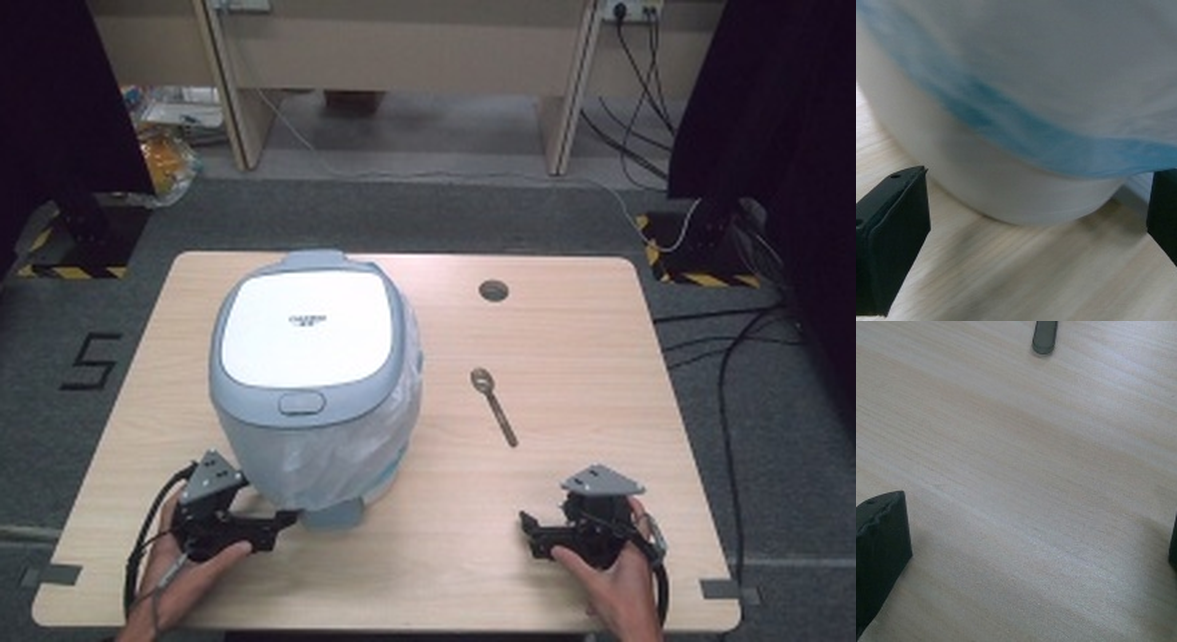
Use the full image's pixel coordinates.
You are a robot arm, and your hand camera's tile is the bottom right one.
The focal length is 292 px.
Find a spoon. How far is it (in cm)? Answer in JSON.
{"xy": [1045, 336], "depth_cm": 14.6}
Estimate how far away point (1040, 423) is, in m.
0.126
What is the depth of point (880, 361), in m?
0.145
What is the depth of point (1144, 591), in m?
0.095
